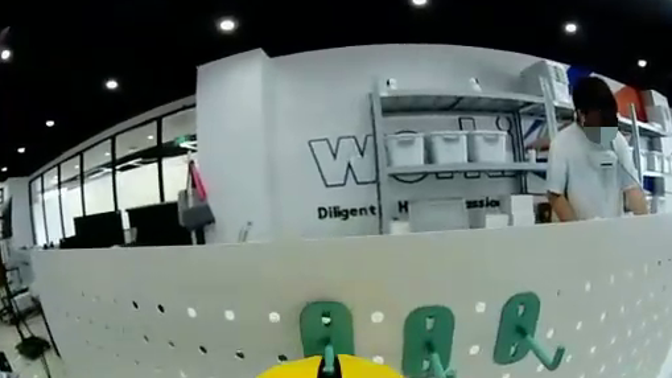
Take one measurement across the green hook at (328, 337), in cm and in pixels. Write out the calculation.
Actual span ≈ 2.5 cm
Edge pixels: (301, 337), (353, 337)
Span in pixels = 353 - 301 = 52 px
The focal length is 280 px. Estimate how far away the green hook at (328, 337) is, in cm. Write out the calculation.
Distance from the camera = focal length × actual span / span in pixels = 280 × 2.5 / 52 = 13.5 cm
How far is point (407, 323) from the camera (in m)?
0.12
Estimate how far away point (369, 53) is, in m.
2.36
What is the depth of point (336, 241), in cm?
12.2
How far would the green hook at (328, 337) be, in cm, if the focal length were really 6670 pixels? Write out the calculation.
Distance from the camera = focal length × actual span / span in pixels = 6670 × 2.5 / 52 = 320.7 cm
